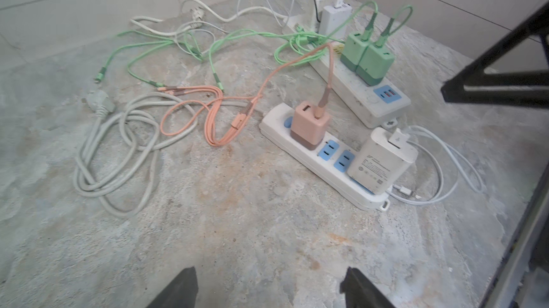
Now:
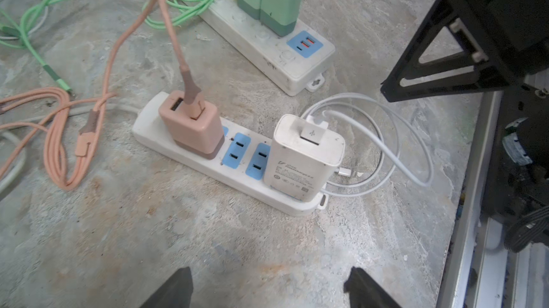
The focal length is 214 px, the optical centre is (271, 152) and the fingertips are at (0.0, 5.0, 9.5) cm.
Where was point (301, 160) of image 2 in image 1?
[386, 155]
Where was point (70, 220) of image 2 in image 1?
[212, 165]
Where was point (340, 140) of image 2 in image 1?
[414, 150]
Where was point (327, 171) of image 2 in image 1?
[402, 166]
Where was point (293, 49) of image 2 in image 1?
[377, 95]
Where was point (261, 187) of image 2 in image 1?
[343, 177]
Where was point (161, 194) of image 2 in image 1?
[268, 166]
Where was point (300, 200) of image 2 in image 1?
[371, 192]
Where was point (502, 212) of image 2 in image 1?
out of view
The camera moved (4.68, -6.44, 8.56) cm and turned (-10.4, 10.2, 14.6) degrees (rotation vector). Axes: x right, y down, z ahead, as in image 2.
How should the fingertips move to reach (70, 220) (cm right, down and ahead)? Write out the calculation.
Match in image 1: (212, 165)
Lens distortion: small
Corrected for the turn = (212, 165) rotated by (10.4, -10.2, -14.6) degrees = (169, 146)
Disparity in x = 169 - 70 = 99 px
Pixels from centre = 169 - 271 = -102 px
Depth = (focal length · move right - pixels from centre · move ahead) / disparity = (214 · 4.68 - (-102) · 8.56) / 99 = (1001.52 - (-873.12)) / 99 = 1874.64 / 99 = 18.9 cm
Right of the camera ≈ -17.8 cm
Down from the camera ≈ 5.6 cm
From the fingertips = (right, down, depth) - fingertips = (-17.8, 5.6, 18.9) - (0.0, 5.0, 9.5) = (-17.8, 0.6, 9.4) cm
Between the fingers? no
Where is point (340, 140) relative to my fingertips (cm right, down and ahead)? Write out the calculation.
Match in image 1: (414, 150)
Lens distortion: small
Corrected for the turn = (414, 150) rotated by (10.4, -10.2, -14.6) degrees = (359, 84)
Disparity in y = 84 - 140 = -56 px
Pixels from centre = 84 - 152 = -68 px
Depth = (focal length · move down - pixels from centre · move ahead) / disparity = (214 · (-6.44) - (-68) · 8.56) / (-56) = (-1378.16 - (-582.08)) / (-56) = -796.08 / (-56) = 14.2 cm
Right of the camera = (x - centre x) · depth / focal length = (340 - 271) · 14.2 / 214 = 4.6 cm
Down from the camera = (y - centre y) · depth / focal length = (140 - 152) · 14.2 / 214 = -0.8 cm
From the fingertips = (right, down, depth) - fingertips = (4.6, -0.8, 14.2) - (0.0, 5.0, 9.5) = (4.6, -5.8, 4.7) cm
Between the fingers? no
